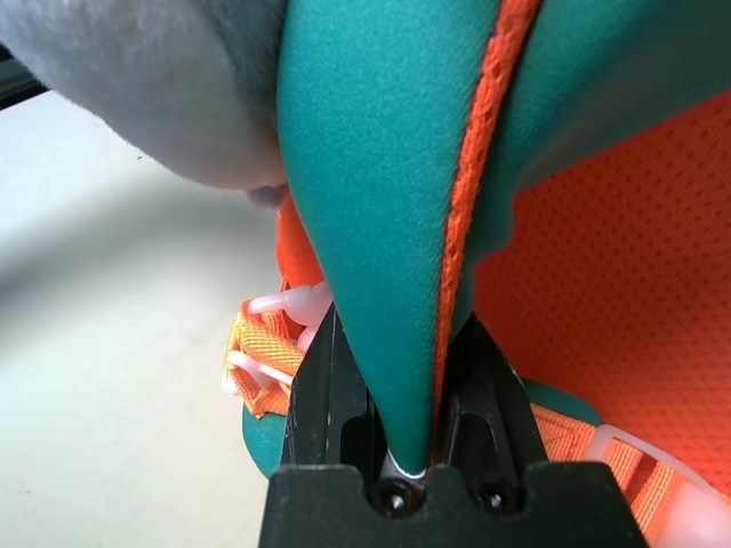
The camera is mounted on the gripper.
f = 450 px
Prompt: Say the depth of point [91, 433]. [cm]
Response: Maybe 24 centimetres.

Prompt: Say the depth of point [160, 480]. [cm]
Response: Maybe 22 centimetres.

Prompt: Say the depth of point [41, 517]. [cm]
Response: Maybe 22 centimetres.

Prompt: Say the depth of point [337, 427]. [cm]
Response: Maybe 8 centimetres.

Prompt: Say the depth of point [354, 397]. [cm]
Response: Maybe 8 centimetres.

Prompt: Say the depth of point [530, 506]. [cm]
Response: Maybe 6 centimetres.

